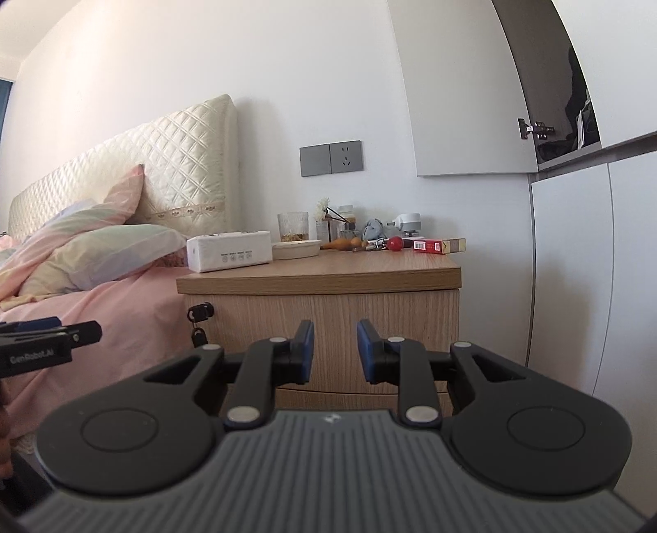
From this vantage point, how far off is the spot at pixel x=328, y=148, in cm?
Around 79.0 centimetres.
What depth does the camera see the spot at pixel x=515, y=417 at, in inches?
Maybe 1.9 inches.
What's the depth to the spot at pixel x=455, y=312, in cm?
It's about 33.3 centimetres away.
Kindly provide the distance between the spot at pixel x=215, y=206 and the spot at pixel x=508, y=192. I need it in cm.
I'd say 77.0 centimetres.
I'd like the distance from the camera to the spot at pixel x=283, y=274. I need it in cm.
I'd estimate 37.5 centimetres.
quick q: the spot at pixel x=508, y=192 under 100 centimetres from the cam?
Yes.
